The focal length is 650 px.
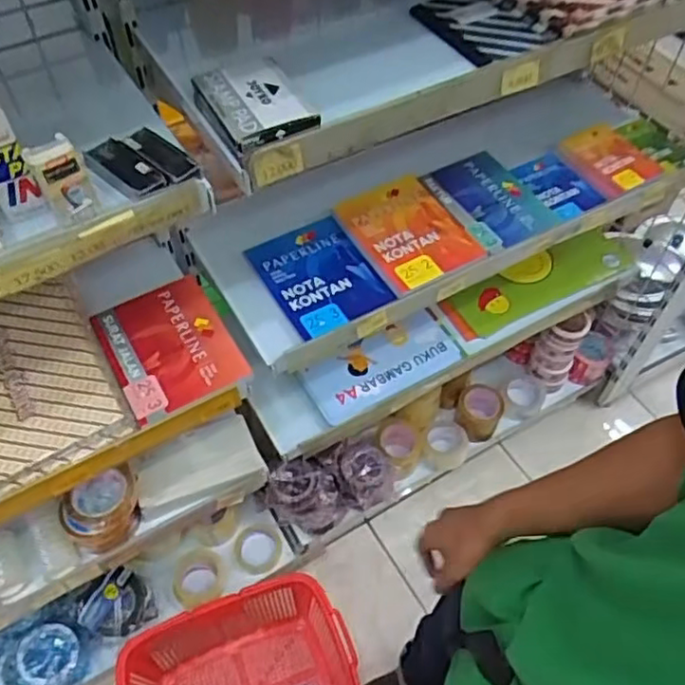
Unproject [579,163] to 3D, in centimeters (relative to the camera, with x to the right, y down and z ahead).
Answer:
(41.1, -31.0, 113.4)

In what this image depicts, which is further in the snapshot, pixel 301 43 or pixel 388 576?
pixel 388 576

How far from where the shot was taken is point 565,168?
112.2 cm

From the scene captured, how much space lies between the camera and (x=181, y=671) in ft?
4.26

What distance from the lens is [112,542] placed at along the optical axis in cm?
100.4

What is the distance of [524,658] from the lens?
1.343 ft

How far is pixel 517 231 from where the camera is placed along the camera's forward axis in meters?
1.04

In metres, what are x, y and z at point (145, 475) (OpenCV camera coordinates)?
(-0.319, 0.216, 1.059)

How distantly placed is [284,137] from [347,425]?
0.64 metres

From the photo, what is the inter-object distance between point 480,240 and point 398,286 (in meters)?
0.15

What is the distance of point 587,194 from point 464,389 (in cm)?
55.2

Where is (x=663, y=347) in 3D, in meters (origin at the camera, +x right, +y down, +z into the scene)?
(0.785, 0.013, 1.598)

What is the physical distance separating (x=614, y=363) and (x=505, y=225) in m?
0.68

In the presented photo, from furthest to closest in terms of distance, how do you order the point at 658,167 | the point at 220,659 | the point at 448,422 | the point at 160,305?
1. the point at 448,422
2. the point at 220,659
3. the point at 658,167
4. the point at 160,305

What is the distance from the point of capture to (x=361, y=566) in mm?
1463

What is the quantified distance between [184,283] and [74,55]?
323 millimetres

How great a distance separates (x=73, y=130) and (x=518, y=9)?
0.61 metres

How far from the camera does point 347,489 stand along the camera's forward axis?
1335 mm

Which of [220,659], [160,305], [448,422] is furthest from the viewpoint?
[448,422]

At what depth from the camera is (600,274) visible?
4.696 feet

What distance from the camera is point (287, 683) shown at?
1317 millimetres

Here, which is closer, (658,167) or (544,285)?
(658,167)

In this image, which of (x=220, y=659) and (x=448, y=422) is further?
(x=448, y=422)
